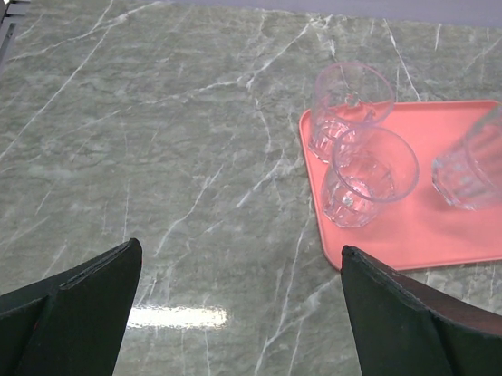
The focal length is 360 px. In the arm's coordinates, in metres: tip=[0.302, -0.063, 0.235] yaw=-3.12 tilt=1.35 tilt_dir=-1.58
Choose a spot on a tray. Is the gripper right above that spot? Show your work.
Tray: at (419, 232)
Going straight down, the gripper lands at: (226, 328)
Offset right in the picture ≈ 0.216 m
Offset up in the picture ≈ 0.107 m
Picture right, in the arm's axes = (cos(yaw), sin(yaw)) = (cos(-3.12), sin(-3.12)) = (-1.000, -0.022)
Picture up, in the arm's axes = (-sin(yaw), cos(yaw)) = (0.022, -1.000)
Move = offset right · picture right + offset up · picture up = 0.216 · (-1.000, -0.022) + 0.107 · (0.022, -1.000) = (-0.214, -0.112) m
Goal = tip + move = (0.302, -0.063) + (-0.214, -0.112) = (0.088, -0.175) m
Distance to move = √((-0.214)² + (-0.112)²) = 0.242 m
Lined up (within 0.02 m)? 0.242 ≥ 0.02, so no
